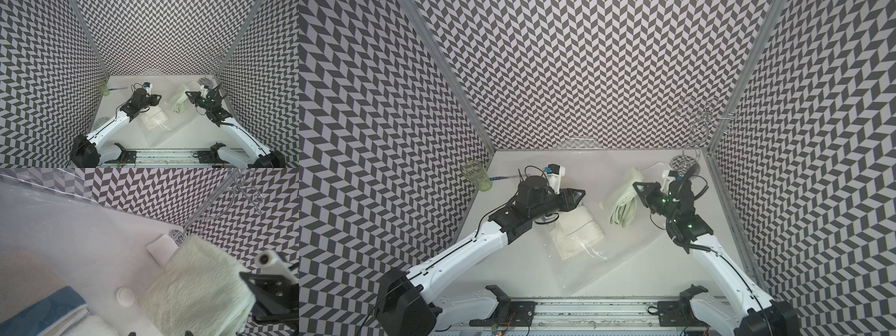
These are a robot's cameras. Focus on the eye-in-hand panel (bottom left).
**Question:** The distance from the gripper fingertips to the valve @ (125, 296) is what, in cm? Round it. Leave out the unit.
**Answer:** 26

